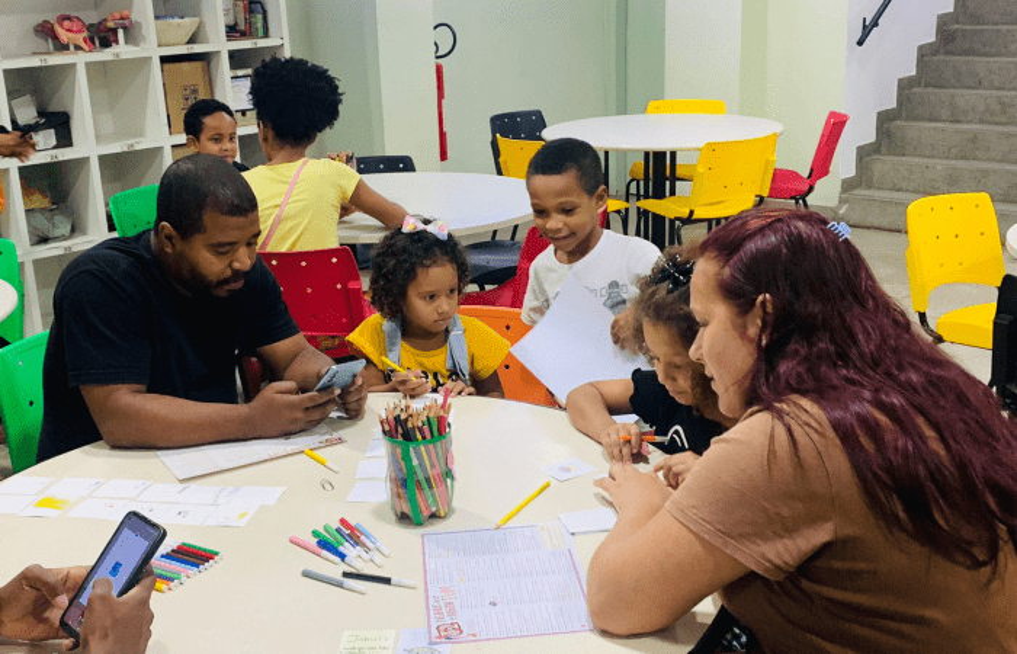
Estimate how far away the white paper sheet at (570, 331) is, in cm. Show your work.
Opposite edges: (564, 280), (649, 367)
Physical size across the line of sight ~ 27.5 cm
Size in pixels = sqrt((649 - 564)**2 + (367 - 280)**2) = 122 px
Focal length ~ 1020 px
Depth = focal length * physical size / size in pixels = 1020 * 27.5 / 122 = 229.9 cm
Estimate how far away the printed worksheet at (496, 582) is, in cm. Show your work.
Opposite edges: (424, 592), (582, 578)
Physical size across the line of sight ~ 22.7 cm
Size in pixels = sqrt((582 - 424)**2 + (592 - 578)**2) = 159 px
Depth = focal length * physical size / size in pixels = 1020 * 22.7 / 159 = 145.6 cm
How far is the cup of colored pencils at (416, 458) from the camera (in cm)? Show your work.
Opposite edges: (405, 399), (421, 525)
Physical size across the line of sight ~ 20.1 cm
Size in pixels = sqrt((421 - 405)**2 + (525 - 399)**2) = 127 px
Depth = focal length * physical size / size in pixels = 1020 * 20.1 / 127 = 161.4 cm
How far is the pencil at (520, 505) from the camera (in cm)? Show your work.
Opposite edges: (496, 527), (551, 481)
Physical size across the line of sight ~ 12.0 cm
Size in pixels = sqrt((551 - 496)**2 + (527 - 481)**2) = 72 px
Depth = focal length * physical size / size in pixels = 1020 * 12.0 / 72 = 170.0 cm
